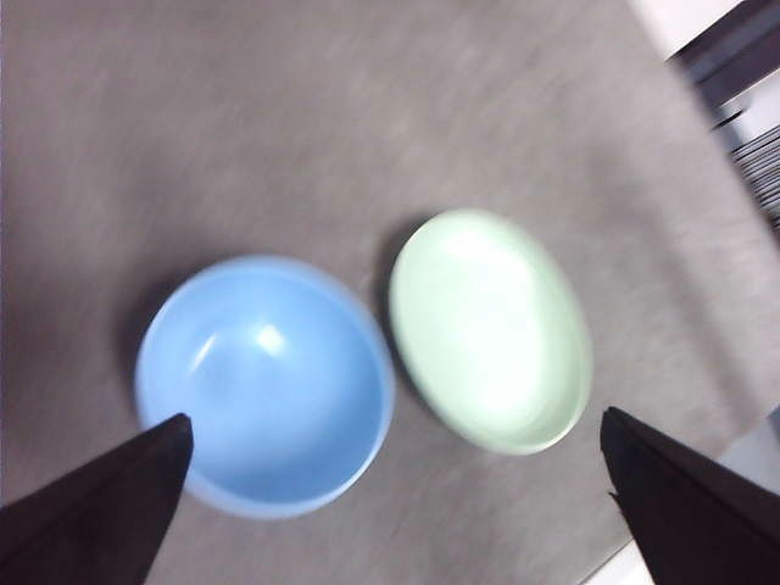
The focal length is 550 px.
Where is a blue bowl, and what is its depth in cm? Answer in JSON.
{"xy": [261, 347], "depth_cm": 34.6}
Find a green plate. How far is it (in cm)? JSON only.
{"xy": [489, 326], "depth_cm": 47.1}
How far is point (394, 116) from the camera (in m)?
0.51
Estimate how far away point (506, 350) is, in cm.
47.2
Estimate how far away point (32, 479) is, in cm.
26.6
